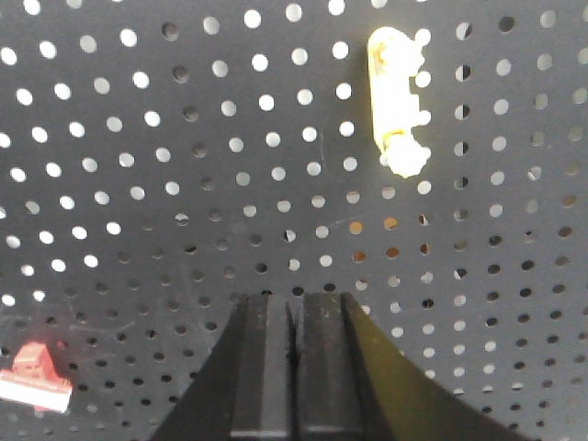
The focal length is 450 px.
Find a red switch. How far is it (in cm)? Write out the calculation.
Position in the image: (36, 378)
Edges: (11, 367), (72, 386)
Span in pixels = √((72 - 11)² + (386 - 367)²) = 64 px
Physical span ≈ 3.2 cm
Depth = focal length · physical span / span in pixels = 450 · 3.2 / 64 = 22.5 cm
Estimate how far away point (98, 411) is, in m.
0.26
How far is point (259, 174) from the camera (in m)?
0.20
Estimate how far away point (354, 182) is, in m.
0.20
